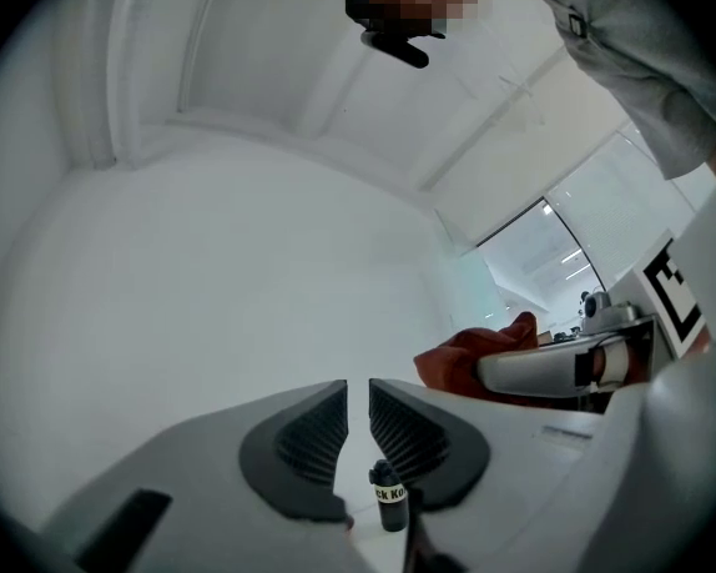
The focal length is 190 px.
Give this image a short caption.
Gripper view in a white room
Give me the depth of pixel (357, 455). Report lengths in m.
Roughly 0.478 meters.
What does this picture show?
A wide-angle view past a gripper's dark fingers shows a small black cylindrical object with a pale label, a reddish-brown cloth, and a large white wall in a bright room.
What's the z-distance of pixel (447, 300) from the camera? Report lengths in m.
Roughly 1.140 meters.
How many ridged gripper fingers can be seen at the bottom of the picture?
There are two ridged gripper fingers.
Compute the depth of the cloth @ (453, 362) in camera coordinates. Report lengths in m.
Roughly 0.123 meters.
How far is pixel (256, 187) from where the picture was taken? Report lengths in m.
Roughly 0.801 meters.
